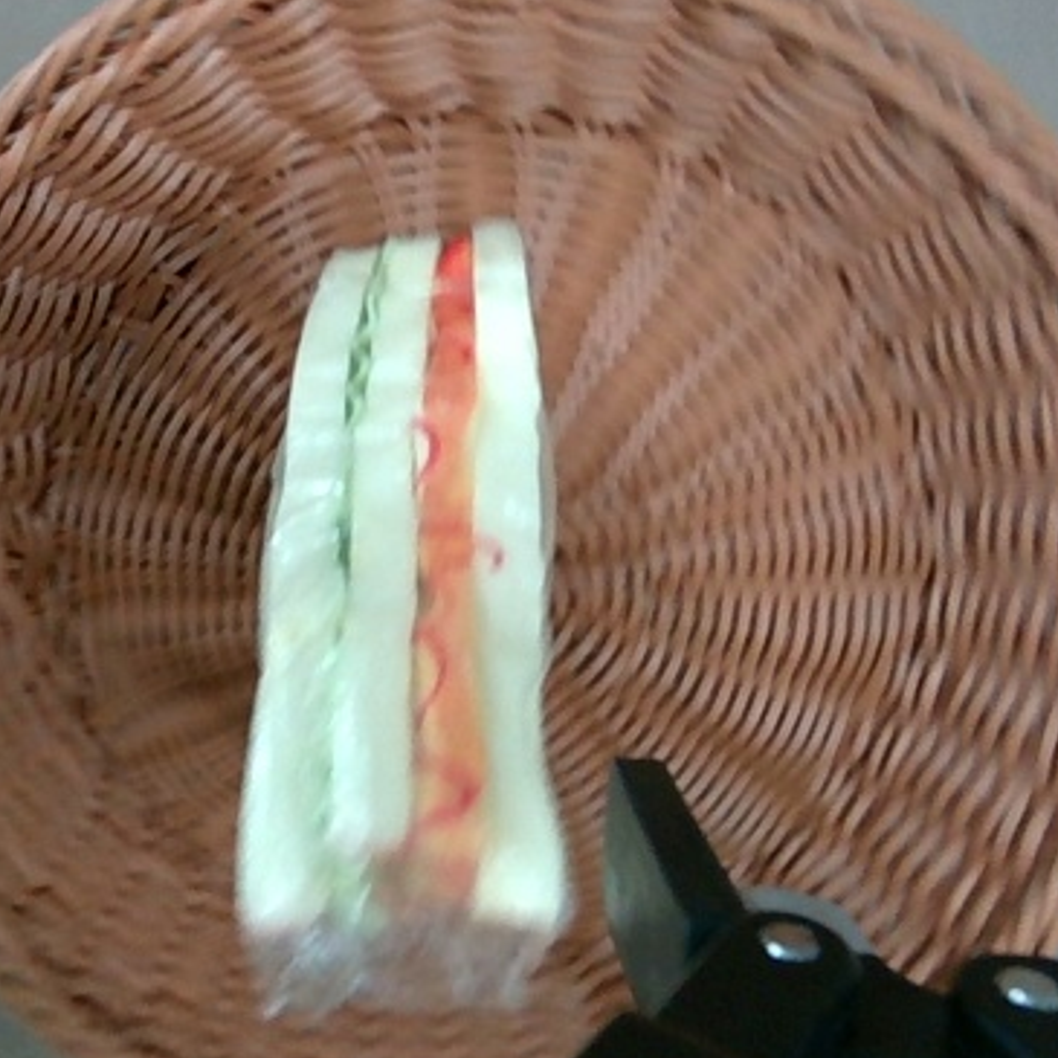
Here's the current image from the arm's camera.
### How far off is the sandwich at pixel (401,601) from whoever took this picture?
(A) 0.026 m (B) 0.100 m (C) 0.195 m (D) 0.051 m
C

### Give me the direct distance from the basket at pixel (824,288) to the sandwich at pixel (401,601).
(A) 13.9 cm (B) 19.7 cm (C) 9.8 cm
A

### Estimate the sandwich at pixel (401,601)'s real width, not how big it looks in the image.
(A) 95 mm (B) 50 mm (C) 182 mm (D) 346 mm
B

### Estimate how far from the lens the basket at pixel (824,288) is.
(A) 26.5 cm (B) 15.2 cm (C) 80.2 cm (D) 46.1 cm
A

